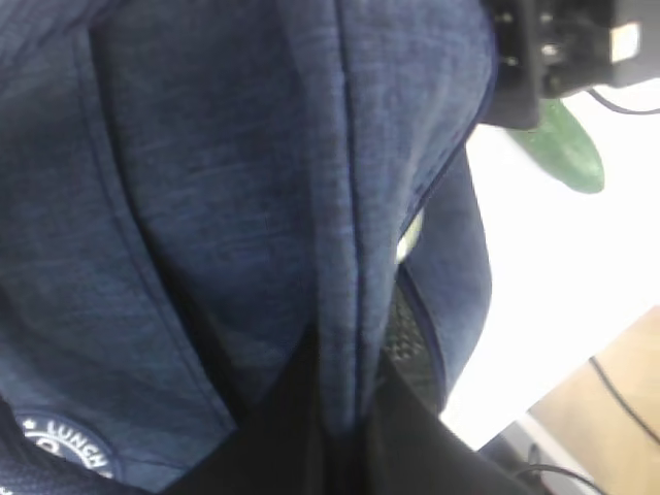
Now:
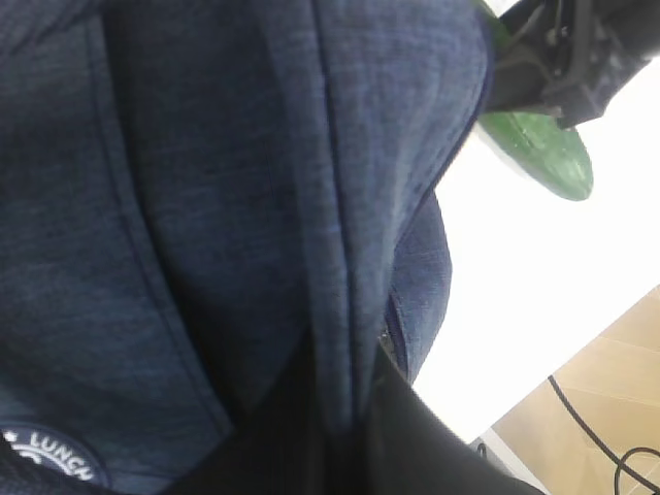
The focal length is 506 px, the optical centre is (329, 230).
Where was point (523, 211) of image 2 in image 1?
[567, 190]
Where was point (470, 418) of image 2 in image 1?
[525, 389]
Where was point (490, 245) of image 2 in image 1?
[535, 224]
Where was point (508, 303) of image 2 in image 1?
[557, 279]
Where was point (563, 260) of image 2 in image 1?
[612, 236]
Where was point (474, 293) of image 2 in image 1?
[522, 269]
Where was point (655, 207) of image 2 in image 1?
out of view
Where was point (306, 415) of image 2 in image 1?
on the gripper
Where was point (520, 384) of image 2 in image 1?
[574, 357]
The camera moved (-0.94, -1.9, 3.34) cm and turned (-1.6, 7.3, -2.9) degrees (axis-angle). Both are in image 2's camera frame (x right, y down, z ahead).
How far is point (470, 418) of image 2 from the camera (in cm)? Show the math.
Match in image 1: (525, 389)
Lens distortion: small
Without the rotation = (525, 389) rotated by (1.6, -7.3, 2.9) degrees = (445, 375)
Shift in y = 375 - 418 = -43 px
Pixels from centre = 375 - 230 = 145 px
Depth = (focal length * move down - pixels from centre * move ahead) / shift = (506 * (-1.9) - 145 * 3.34) / (-43) = (-961.4 - 484.3) / (-43) = -1445.7 / (-43) = 33.6 cm
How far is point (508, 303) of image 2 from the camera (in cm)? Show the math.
Match in image 1: (557, 279)
Lens distortion: small
Without the rotation = (557, 279) rotated by (1.6, -7.3, 2.9) degrees = (481, 272)
Shift in y = 272 - 303 = -31 px
Pixels from centre = 272 - 230 = 42 px
Depth = (focal length * move down - pixels from centre * move ahead) / shift = (506 * (-1.9) - 42 * 3.34) / (-31) = (-961.4 - 140.28) / (-31) = -1101.68 / (-31) = 35.5 cm
